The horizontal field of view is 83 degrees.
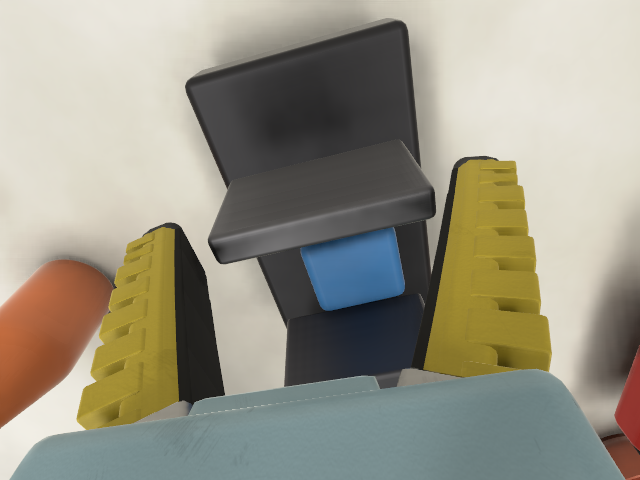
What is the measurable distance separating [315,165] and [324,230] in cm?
4.6

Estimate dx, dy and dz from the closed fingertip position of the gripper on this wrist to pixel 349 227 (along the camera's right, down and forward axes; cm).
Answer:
(1.2, 0.1, -0.6)

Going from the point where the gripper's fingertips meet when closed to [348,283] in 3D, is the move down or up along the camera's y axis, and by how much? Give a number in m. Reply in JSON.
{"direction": "down", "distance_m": 0.030}

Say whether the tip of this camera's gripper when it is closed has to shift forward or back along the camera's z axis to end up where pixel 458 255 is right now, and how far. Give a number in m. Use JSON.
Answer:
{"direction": "back", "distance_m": 0.056}

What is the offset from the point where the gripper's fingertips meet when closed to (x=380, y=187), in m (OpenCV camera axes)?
(0.023, -0.014, -0.005)

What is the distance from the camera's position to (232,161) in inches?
8.35

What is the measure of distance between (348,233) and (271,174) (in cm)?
5.7

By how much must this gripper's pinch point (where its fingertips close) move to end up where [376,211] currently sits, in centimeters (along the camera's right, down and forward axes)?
(2.1, -0.5, -1.0)

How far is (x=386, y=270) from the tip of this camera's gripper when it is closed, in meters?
0.073

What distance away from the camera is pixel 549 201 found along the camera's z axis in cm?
29.5

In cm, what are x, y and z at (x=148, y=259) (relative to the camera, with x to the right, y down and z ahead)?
(-5.5, 0.6, 11.8)

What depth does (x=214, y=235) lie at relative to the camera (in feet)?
0.447

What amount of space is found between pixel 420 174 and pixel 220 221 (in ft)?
0.260

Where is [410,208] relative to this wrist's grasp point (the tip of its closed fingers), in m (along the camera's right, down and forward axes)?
(0.033, -0.006, -0.010)

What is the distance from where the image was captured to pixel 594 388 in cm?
44.0

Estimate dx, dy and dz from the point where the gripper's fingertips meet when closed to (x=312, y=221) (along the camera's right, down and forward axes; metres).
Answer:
(-0.002, -0.001, -0.008)

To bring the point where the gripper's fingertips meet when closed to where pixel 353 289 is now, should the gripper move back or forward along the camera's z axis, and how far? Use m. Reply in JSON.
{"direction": "forward", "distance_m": 0.066}

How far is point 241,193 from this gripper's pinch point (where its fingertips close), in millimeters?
43

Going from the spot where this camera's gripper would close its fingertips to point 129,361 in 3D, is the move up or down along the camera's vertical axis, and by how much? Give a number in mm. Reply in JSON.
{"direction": "down", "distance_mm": 33}

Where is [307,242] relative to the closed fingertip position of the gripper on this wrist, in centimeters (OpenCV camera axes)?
(-0.4, 0.7, -0.3)
